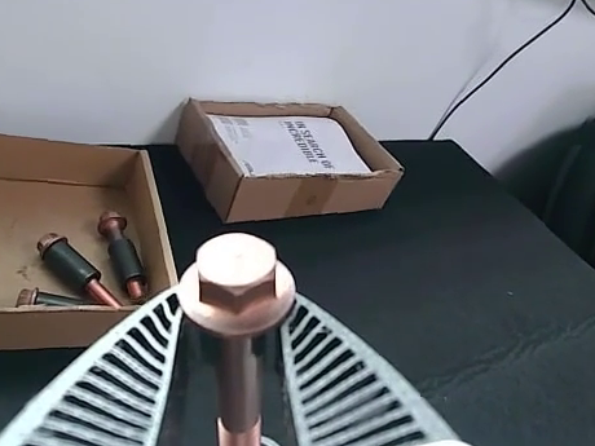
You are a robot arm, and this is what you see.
[request] How far off is the surface at x=576, y=274 from whoever took this picture in m?
[reply] Approximately 0.67 m.
[request] Which object lies further away from the lens, the copper bolt at pixel x=238, y=347 or the surface at x=399, y=303?
[reply] The surface at x=399, y=303.
[request] Camera distance of the surface at x=590, y=378 in m?
[reply] Approximately 0.54 m.
[request] Which is the more distant of the surface at x=437, y=171 and the surface at x=472, y=317?
[reply] The surface at x=437, y=171.
[request] How far would I have to move to get from the surface at x=437, y=171 to the surface at x=239, y=29 in a straight line in m?
[reply] Approximately 0.33 m.
[request] Between the surface at x=472, y=317 and the surface at x=291, y=40, how far is it in m?
[reply] Approximately 0.31 m.
